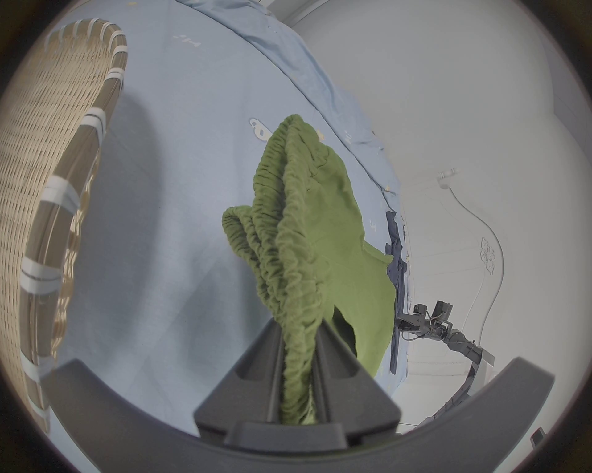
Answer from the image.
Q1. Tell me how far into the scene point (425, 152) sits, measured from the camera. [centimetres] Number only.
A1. 115.8

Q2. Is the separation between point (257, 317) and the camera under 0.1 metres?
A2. No

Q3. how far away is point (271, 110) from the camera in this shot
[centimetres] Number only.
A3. 22.0

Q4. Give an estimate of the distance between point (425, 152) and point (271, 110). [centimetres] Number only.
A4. 170.3

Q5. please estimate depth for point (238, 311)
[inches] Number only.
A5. 5.1

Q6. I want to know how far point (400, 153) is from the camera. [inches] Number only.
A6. 55.0

